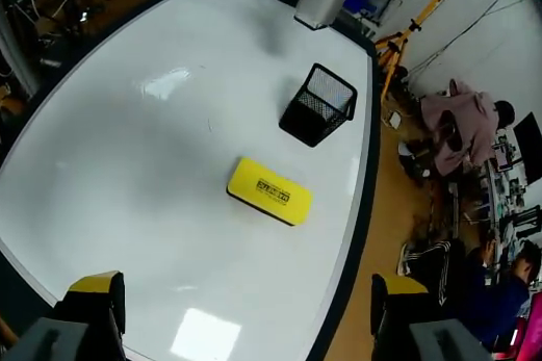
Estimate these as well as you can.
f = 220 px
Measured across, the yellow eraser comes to 5.0 cm.
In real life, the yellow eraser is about 10.6 cm long.
